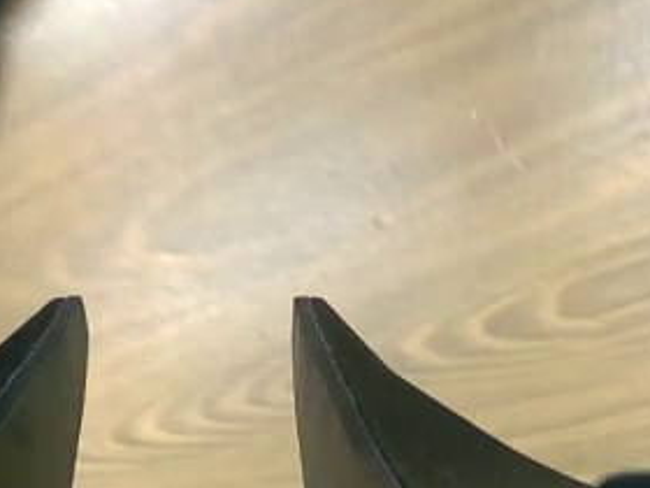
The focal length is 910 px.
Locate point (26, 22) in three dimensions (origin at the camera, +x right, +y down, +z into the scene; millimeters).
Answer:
(-96, -72, 283)

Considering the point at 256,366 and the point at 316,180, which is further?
the point at 256,366

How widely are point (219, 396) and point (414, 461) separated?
0.842ft

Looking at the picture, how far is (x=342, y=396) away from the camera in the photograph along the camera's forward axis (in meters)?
0.102

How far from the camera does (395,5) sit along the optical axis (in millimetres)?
262

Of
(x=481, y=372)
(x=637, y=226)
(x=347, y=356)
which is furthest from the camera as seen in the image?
(x=481, y=372)

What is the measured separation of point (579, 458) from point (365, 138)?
0.131 metres

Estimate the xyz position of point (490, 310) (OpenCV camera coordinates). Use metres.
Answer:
(0.052, 0.021, 0.299)

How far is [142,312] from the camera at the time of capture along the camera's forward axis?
0.324m

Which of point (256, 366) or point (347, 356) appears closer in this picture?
point (347, 356)

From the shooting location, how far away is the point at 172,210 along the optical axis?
30.3 centimetres

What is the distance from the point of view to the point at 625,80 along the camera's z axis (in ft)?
0.855

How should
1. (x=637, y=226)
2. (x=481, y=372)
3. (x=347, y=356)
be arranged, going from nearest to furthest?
(x=347, y=356), (x=637, y=226), (x=481, y=372)

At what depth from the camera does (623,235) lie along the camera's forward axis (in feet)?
0.921

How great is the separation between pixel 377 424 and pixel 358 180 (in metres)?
0.197

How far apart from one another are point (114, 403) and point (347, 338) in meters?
0.239

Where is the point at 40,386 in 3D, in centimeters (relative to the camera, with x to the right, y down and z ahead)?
(-3.5, 1.8, 11.0)

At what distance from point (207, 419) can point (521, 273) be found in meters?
0.127

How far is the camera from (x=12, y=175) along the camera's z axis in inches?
12.13

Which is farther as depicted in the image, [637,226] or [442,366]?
[442,366]

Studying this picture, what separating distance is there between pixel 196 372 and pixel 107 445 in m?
0.055

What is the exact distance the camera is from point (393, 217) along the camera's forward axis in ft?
0.953

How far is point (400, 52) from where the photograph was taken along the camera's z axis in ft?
0.877
